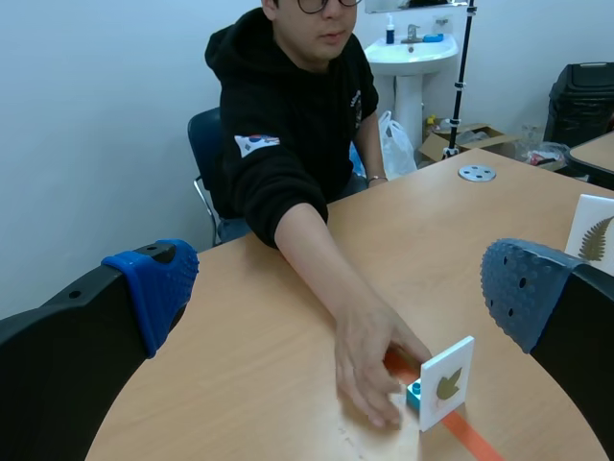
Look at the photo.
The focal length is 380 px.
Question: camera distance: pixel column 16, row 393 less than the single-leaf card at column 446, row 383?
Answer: yep

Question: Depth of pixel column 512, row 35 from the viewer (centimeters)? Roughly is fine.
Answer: 207 cm

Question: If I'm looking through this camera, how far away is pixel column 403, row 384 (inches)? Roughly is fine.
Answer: 16 in

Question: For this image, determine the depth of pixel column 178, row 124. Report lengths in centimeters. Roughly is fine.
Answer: 103 cm

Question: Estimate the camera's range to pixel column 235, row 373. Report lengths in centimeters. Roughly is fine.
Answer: 43 cm

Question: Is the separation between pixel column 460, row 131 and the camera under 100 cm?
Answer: nope

